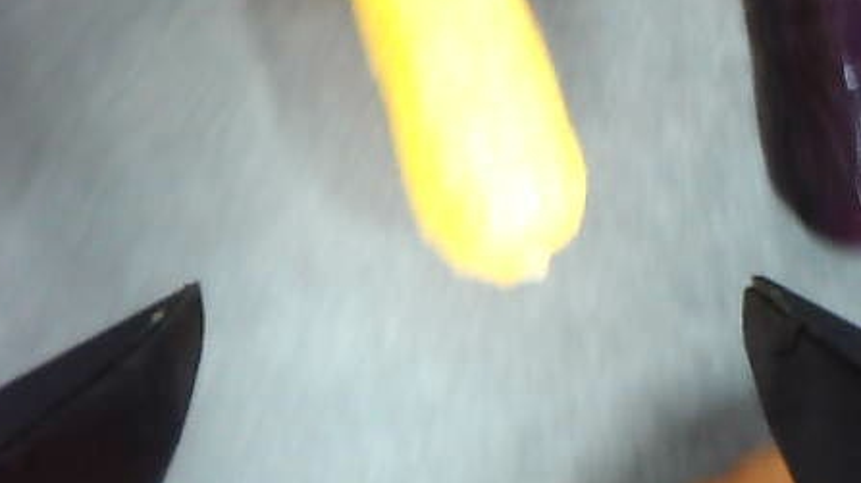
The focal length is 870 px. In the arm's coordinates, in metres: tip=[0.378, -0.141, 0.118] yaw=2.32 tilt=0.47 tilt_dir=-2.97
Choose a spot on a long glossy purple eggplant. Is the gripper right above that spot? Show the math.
Long glossy purple eggplant: pixel (840, 83)
Spot straight below the gripper: (372, 246)
Offset right in the picture ≈ 0.126 m
Offset up in the picture ≈ 0.044 m
Picture right, in the arm's axes = (cos(yaw), sin(yaw)) = (cos(2.32), sin(2.32)) = (-0.681, 0.732)
Picture up, in the arm's axes = (-sin(yaw), cos(yaw)) = (-0.732, -0.681)
Move = offset right × picture right + offset up × picture up = 0.126 × (-0.681, 0.732) + 0.044 × (-0.732, -0.681) = (-0.118, 0.062) m
Target = tip + move = (0.378, -0.141) + (-0.118, 0.062) = (0.260, -0.079) m
Length of the move = √((-0.118)² + 0.062²) = 0.133 m
Lined up (within 0.02 m)? 0.133 ≥ 0.02, so no
